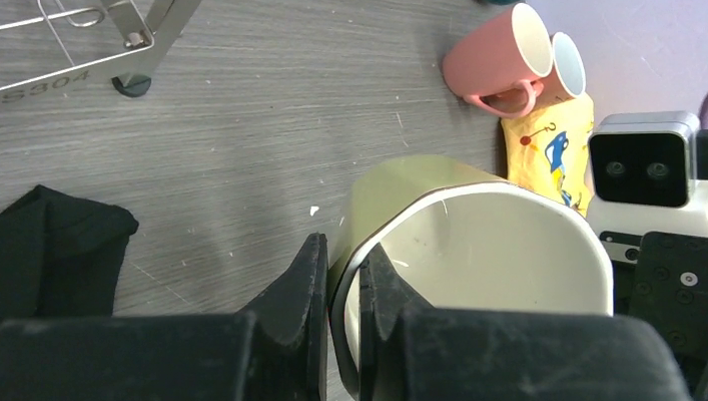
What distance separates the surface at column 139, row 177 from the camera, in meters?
about 0.282 m

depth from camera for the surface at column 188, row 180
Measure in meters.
about 0.303 m

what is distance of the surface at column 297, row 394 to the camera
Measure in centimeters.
about 6.6 cm

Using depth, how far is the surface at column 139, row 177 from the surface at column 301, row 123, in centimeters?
about 14.3 cm

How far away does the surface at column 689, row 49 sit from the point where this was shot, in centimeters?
about 59.4 cm

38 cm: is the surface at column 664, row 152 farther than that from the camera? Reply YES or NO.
NO

